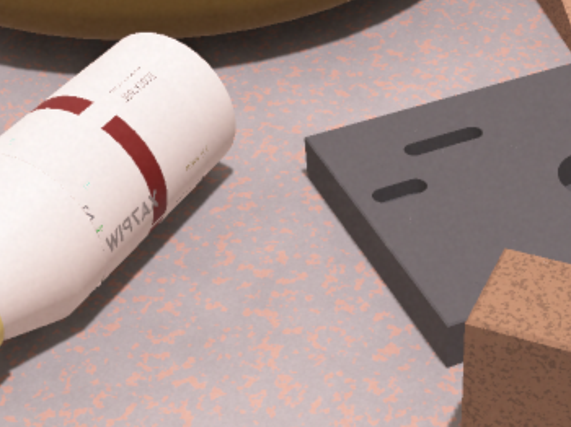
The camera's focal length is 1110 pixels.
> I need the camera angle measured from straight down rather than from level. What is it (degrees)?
53
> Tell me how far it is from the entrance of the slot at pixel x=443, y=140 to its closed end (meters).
0.005
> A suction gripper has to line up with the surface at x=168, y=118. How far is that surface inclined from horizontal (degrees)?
53
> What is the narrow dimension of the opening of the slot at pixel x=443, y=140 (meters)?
0.006
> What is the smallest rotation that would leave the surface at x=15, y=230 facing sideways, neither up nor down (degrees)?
45
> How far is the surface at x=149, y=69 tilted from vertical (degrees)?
72
